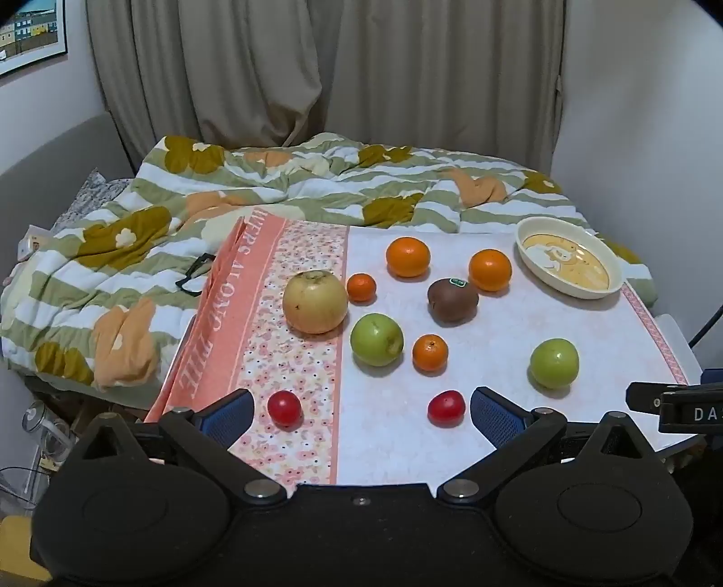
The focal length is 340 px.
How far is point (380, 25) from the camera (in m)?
1.035
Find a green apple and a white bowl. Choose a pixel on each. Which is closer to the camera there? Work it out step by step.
Green apple: pixel (377, 339), depth: about 32.3 cm
White bowl: pixel (536, 225), depth: about 51.8 cm
Compare the depths: 32.3 < 51.8
Closer: green apple
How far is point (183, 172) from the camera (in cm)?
97.7
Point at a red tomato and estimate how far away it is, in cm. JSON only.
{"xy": [445, 410], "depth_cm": 29.2}
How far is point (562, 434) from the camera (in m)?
0.083
